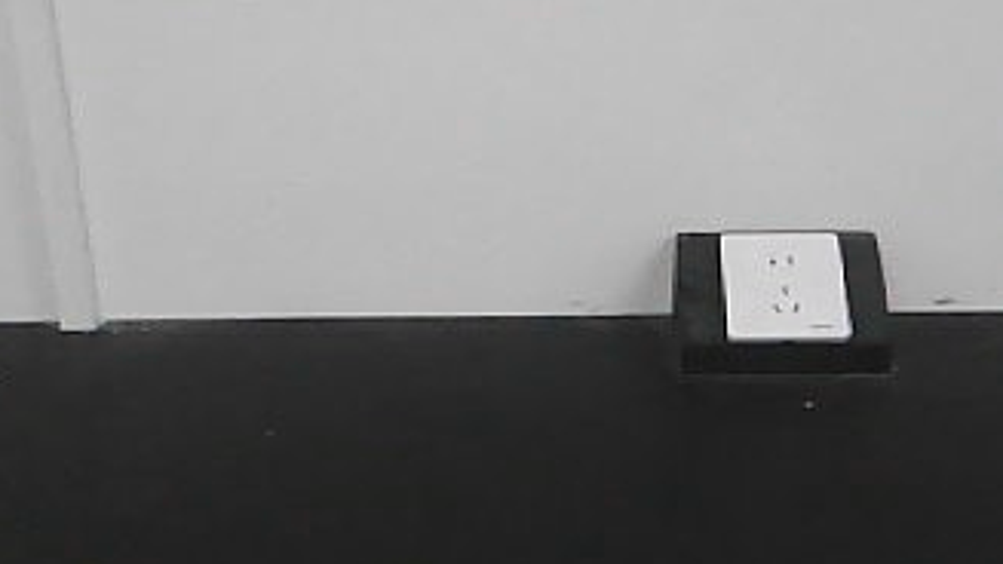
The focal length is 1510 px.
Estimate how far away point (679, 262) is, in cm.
110.4
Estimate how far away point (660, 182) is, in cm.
108.4
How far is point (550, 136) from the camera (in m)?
1.07
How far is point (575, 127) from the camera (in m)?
1.07
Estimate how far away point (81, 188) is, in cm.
106.9
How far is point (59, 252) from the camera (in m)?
1.09
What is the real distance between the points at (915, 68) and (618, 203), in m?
0.23
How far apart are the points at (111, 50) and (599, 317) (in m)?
0.39
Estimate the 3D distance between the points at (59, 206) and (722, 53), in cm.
48.0
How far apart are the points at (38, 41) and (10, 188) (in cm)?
12.2
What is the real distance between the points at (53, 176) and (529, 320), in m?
0.35
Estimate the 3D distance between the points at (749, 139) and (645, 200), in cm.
8.8
